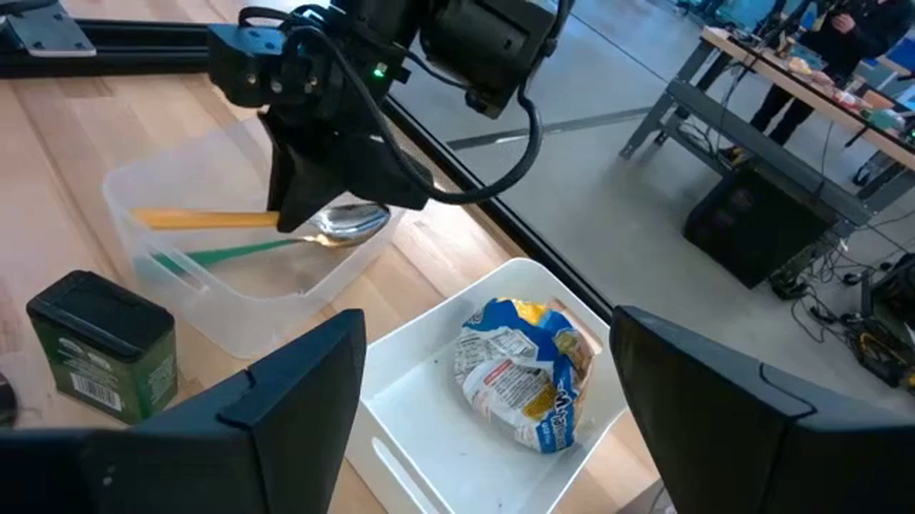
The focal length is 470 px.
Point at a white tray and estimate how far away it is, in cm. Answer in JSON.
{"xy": [433, 459], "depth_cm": 32.3}
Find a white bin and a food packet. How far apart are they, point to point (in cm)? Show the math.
White bin: pixel (249, 300), depth ≈ 28.3 cm
Food packet: pixel (522, 350), depth ≈ 30.6 cm
Offset in the image plane ≈ 17.3 cm
Depth offset = 30.6 − 28.3 = 2.3 cm
Distance = √(offset in the image plane² + depth offset²) = √(17.3² + 2.3²) = 17.5 cm
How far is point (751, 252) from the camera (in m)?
2.338
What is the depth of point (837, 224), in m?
2.177
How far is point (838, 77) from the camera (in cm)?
233.8
